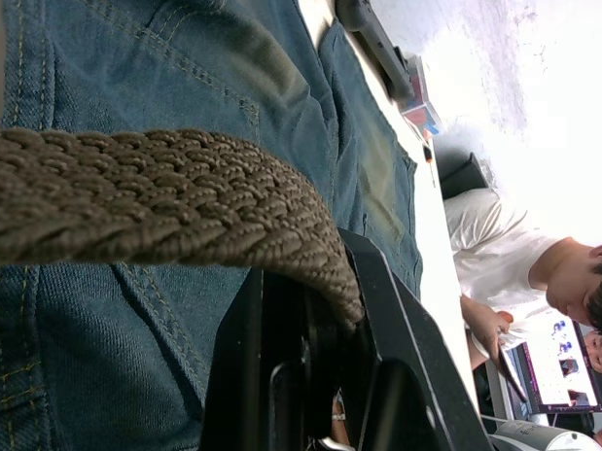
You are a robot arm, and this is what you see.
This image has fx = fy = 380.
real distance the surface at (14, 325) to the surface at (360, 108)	40 cm.
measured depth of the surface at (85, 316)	12 cm.
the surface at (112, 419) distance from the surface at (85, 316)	4 cm.
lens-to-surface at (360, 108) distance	45 cm.
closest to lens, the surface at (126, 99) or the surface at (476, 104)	The surface at (126, 99).
